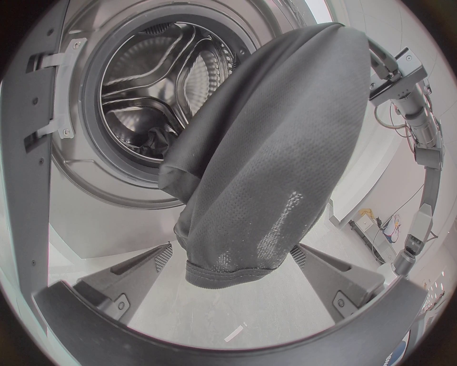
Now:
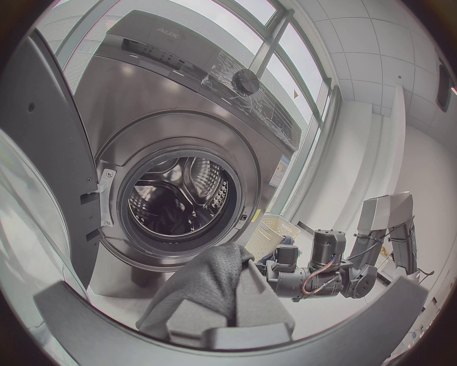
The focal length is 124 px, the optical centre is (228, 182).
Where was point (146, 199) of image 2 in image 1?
[130, 125]
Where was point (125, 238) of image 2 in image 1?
[95, 158]
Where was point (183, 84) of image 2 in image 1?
out of view
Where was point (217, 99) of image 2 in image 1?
out of view
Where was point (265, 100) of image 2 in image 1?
out of view
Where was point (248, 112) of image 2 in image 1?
out of view
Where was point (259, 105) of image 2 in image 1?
out of view
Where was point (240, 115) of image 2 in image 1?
out of view
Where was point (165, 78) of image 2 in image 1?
out of view
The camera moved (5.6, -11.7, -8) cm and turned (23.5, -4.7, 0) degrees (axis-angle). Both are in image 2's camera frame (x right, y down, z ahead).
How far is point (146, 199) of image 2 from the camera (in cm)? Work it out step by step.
Match in image 1: (130, 125)
Lens distortion: too large to triangulate
Depth by eye: about 49.0 cm
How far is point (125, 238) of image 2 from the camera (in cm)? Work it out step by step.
Match in image 1: (95, 158)
Lens distortion: too large to triangulate
Depth by eye: about 22.7 cm
